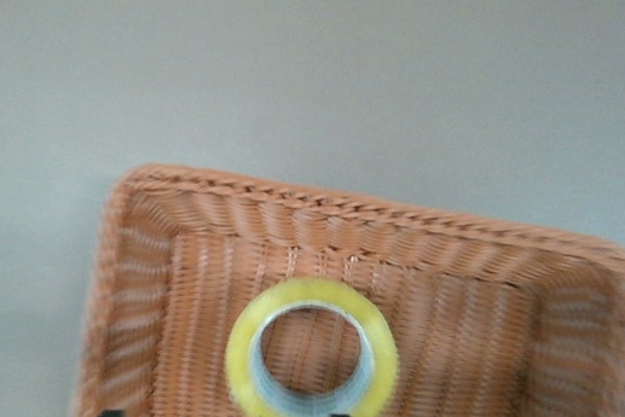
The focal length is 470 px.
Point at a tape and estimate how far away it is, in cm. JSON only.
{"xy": [243, 368], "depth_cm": 31.1}
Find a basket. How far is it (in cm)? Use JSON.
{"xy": [106, 278], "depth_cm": 31.7}
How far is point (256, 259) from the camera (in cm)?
36.2
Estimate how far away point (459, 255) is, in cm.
31.8
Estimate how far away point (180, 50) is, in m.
0.367
